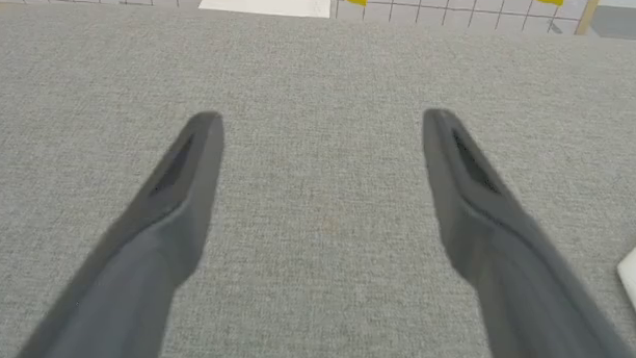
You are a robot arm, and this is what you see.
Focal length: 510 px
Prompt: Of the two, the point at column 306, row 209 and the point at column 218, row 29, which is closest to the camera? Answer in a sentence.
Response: Of the point at column 306, row 209 and the point at column 218, row 29, nearest the camera position is the point at column 306, row 209.

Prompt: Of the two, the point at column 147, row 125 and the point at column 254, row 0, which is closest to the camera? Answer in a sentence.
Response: Of the point at column 147, row 125 and the point at column 254, row 0, nearest the camera position is the point at column 147, row 125.

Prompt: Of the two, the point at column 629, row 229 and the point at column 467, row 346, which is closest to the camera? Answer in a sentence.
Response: Of the point at column 629, row 229 and the point at column 467, row 346, nearest the camera position is the point at column 467, row 346.

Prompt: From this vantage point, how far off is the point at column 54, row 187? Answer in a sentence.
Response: The estimated depth of the point at column 54, row 187 from the camera is 245 mm.

